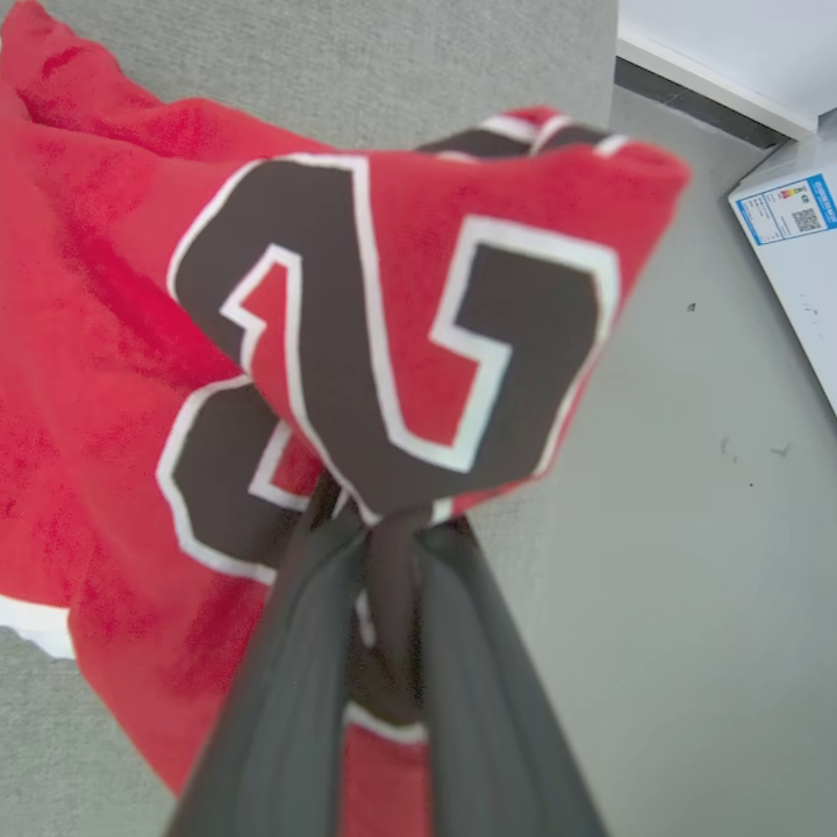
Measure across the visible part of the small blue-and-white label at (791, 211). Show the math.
True size ≈ 9.9 cm
Edges: (744, 225), (832, 200)
Apparent size = √((832 - 744)² + (225 - 200)²) = 91 px
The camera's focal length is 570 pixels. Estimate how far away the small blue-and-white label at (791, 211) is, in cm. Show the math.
Distance from the camera = focal length · true size / apparent size = 570 · 9.9 / 91 = 62.0 cm
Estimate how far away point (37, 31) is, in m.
0.161
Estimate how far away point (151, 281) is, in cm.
13.3
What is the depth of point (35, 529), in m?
0.150
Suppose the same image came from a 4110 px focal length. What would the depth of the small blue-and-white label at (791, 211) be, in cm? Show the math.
Distance from the camera = focal length · true size / apparent size = 4110 · 9.9 / 91 = 447.1 cm
